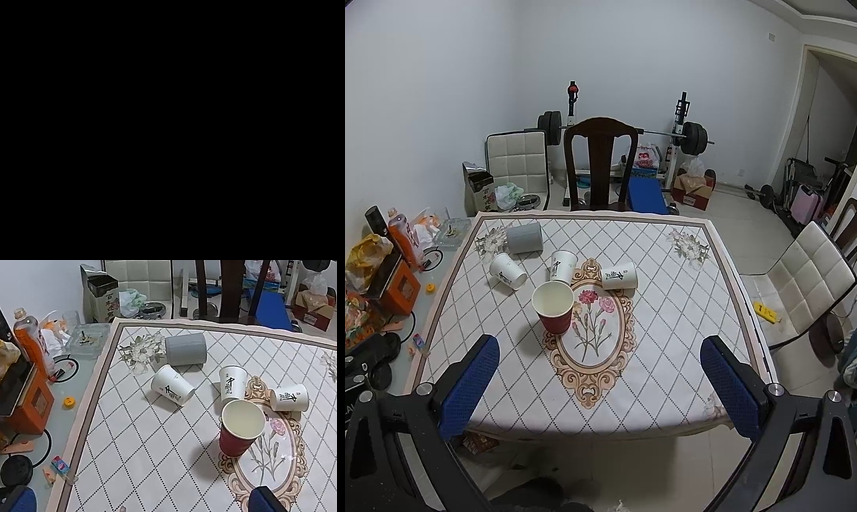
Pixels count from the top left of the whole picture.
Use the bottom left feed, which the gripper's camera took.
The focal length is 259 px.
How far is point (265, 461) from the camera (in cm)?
52.1
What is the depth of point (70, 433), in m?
0.612
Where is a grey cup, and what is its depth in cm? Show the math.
Location: (185, 349)
Endpoints: (166, 354), (206, 349)
Size in the image = sqrt((206 - 166)**2 + (354 - 349)**2) = 40 px
Actual size ~ 10.8 cm
Distance from the camera = focal length * actual size / size in the image = 259 * 10.8 / 40 = 69.9 cm
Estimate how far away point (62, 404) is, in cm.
67.2
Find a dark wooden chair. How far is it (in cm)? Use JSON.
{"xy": [231, 270], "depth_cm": 117.1}
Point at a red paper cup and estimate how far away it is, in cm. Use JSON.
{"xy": [239, 427], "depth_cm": 46.4}
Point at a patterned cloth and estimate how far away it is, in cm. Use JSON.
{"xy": [180, 505], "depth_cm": 48.8}
